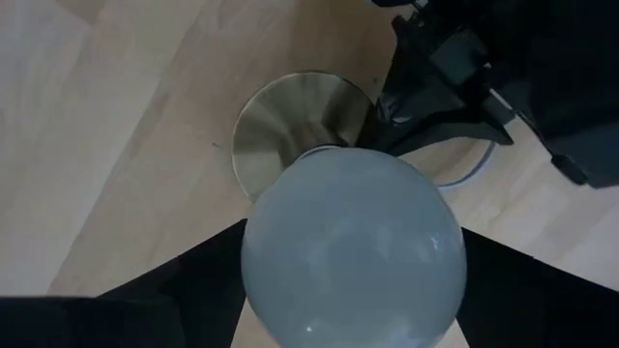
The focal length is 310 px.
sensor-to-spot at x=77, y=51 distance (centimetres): 17.5
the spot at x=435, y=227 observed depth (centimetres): 7.7
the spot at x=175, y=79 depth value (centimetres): 18.7
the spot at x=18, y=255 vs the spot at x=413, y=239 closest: spot at x=413, y=239
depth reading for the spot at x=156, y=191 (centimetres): 20.7
